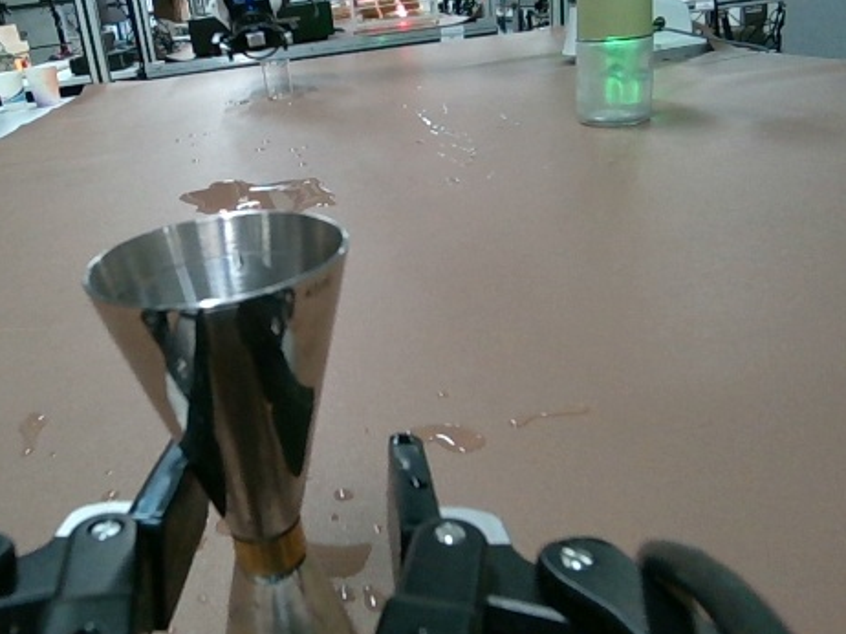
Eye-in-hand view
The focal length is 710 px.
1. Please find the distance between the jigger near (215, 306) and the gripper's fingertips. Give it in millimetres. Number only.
81
